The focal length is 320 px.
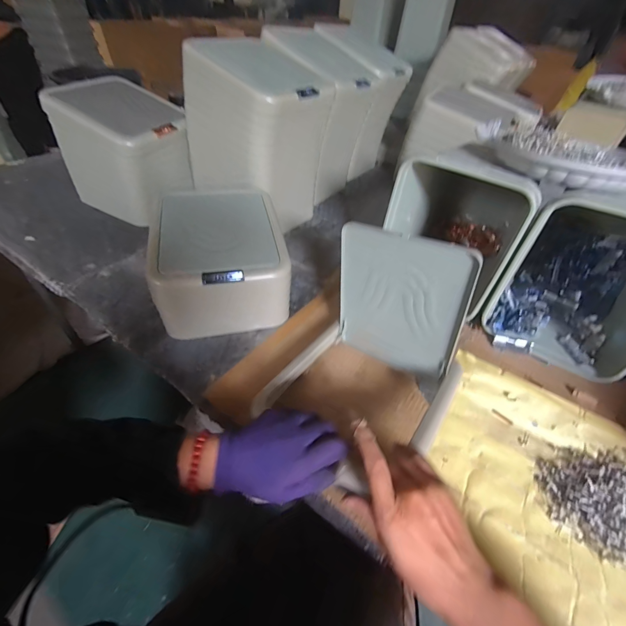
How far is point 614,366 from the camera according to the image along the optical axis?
1.651 ft

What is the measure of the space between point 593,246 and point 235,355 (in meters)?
0.744

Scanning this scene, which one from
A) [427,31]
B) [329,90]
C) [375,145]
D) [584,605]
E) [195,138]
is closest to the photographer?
[584,605]

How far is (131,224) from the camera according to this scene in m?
0.760

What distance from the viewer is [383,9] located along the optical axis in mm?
1454

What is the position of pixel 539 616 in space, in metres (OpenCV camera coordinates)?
(0.221, 0.296, 0.312)

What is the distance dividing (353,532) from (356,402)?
0.163 m

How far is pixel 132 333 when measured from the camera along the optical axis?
0.544 m

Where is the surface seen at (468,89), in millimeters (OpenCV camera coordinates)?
(474, -681, 975)

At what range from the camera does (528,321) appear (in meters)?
0.594

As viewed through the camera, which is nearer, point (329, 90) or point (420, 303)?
point (420, 303)

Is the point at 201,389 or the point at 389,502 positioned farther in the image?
the point at 201,389

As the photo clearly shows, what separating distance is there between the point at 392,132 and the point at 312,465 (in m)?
1.586

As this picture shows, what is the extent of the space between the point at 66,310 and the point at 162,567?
1061mm

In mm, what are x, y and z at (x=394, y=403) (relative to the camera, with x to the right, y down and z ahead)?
(120, 135, 474)

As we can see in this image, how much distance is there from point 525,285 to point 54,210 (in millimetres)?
1126

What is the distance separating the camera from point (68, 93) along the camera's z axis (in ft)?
2.277

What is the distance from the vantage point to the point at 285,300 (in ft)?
1.788

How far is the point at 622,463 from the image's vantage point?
16.57 inches

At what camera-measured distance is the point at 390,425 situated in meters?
0.450

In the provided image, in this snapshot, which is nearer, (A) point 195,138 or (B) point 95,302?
(B) point 95,302

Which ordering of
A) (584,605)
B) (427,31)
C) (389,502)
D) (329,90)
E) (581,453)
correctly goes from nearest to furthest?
1. (389,502)
2. (584,605)
3. (581,453)
4. (329,90)
5. (427,31)

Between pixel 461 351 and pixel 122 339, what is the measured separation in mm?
574
